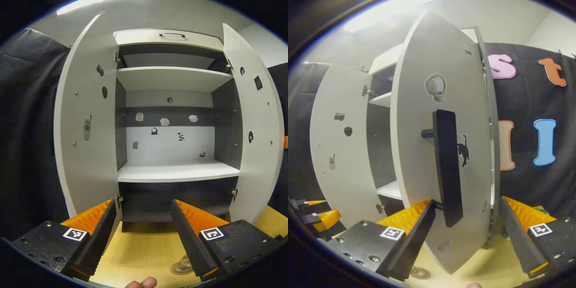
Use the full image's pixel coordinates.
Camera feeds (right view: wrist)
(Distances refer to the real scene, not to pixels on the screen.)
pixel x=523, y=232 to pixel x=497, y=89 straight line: 27.8in.
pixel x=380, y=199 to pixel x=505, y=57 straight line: 42.6in.
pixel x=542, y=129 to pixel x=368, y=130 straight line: 33.6in.
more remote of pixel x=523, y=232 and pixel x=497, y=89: Pixel x=497, y=89.
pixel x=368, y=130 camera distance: 20.0in.
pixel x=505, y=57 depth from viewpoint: 19.4in.
